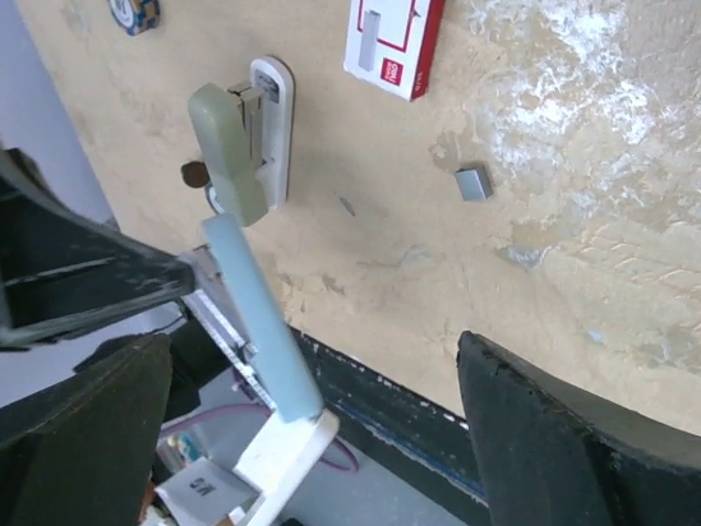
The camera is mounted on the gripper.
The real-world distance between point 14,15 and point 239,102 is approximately 46.8 cm.
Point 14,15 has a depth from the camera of 58.7 cm.
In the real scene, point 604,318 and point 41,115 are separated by 64.6 cm, point to point.
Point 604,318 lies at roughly 24.6 cm from the camera.
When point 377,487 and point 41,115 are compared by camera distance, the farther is point 41,115.
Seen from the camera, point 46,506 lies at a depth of 7.8 cm.
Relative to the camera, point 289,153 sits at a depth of 34.1 cm.
